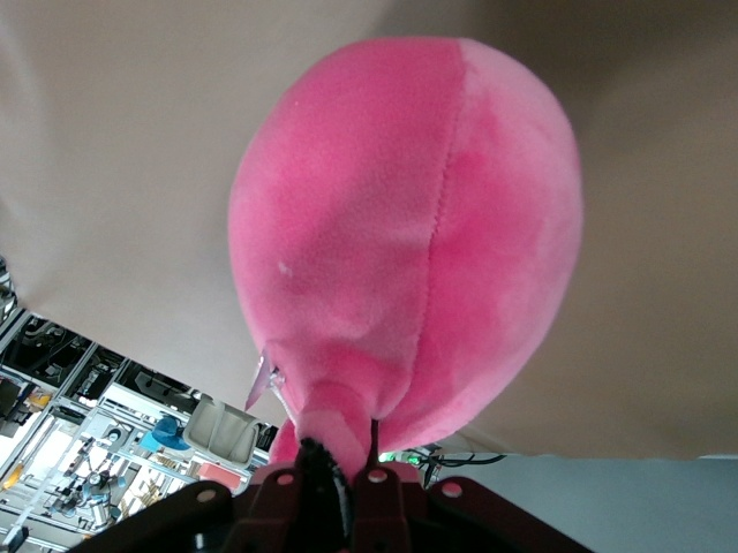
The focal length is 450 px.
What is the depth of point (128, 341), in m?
1.34
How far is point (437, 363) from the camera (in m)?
0.15
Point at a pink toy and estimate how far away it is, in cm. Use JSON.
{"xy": [403, 243], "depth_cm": 15.5}
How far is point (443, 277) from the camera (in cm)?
15.4
